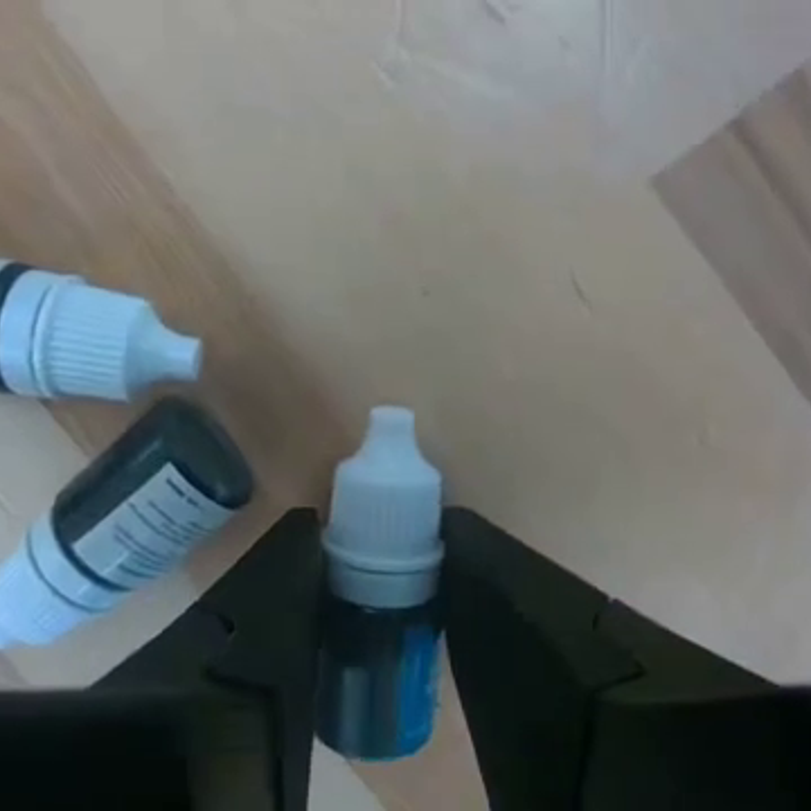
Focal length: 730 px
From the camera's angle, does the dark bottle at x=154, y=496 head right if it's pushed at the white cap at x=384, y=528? Yes.
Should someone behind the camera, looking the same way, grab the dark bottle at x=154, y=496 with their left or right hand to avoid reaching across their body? Left.
